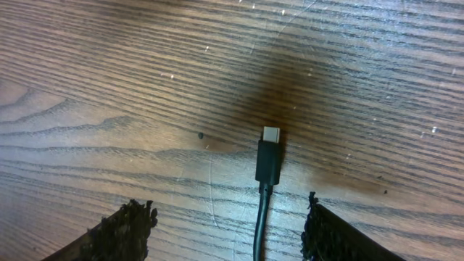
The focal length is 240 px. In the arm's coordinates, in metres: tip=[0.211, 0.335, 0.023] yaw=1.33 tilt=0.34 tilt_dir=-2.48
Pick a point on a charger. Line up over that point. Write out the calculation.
Charger: pixel (268, 163)
Spot straight below the gripper: (246, 182)
Offset right in the picture: about 0.012 m
Offset up in the picture: about 0.015 m
Picture right, in the arm's axes = (cos(yaw), sin(yaw)) = (cos(1.33), sin(1.33)) = (0.238, 0.971)
Picture up, in the arm's axes = (-sin(yaw), cos(yaw)) = (-0.971, 0.238)
Move = offset right * picture right + offset up * picture up = 0.012 * (0.238, 0.971) + 0.015 * (-0.971, 0.238) = (-0.012, 0.015) m
Target = tip + move = (0.211, 0.335) + (-0.012, 0.015) = (0.199, 0.350) m
Length of the move = sqrt((-0.012)^2 + 0.015^2) = 0.019 m
Lined up before moving (within 0.02 m)? 0.019 < 0.02, so yes
